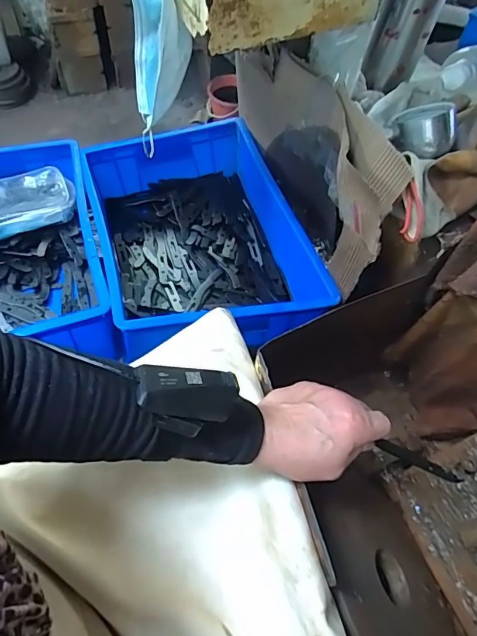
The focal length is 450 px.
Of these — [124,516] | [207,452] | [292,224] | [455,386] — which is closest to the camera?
[207,452]

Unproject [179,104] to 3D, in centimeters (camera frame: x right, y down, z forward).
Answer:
(-28.7, -102.3, 205.9)

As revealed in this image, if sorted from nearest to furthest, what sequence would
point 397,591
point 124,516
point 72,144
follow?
1. point 124,516
2. point 397,591
3. point 72,144

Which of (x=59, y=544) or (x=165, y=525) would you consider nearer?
(x=59, y=544)

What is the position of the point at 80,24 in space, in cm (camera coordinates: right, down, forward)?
(-64.2, -118.8, 167.6)

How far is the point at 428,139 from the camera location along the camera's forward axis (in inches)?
19.26

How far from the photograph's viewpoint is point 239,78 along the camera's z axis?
2.270 feet

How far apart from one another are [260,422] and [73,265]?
510 mm

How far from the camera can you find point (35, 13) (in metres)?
1.808

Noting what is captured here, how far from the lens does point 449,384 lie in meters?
0.563

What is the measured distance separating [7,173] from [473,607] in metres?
0.874

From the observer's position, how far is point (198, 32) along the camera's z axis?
0.434 m

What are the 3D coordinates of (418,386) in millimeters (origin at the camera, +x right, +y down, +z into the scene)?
(233, 87, 623)

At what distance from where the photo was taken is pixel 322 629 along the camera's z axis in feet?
1.158

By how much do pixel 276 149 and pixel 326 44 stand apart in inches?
6.97

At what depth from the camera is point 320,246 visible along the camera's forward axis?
75.9 centimetres

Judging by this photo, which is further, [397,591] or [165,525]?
[397,591]

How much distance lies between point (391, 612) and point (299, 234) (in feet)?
1.491

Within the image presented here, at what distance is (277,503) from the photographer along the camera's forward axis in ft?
1.315

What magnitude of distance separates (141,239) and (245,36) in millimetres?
426

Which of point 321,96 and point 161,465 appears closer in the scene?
point 161,465

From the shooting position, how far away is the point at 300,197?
0.759 metres

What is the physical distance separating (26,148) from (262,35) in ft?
1.615
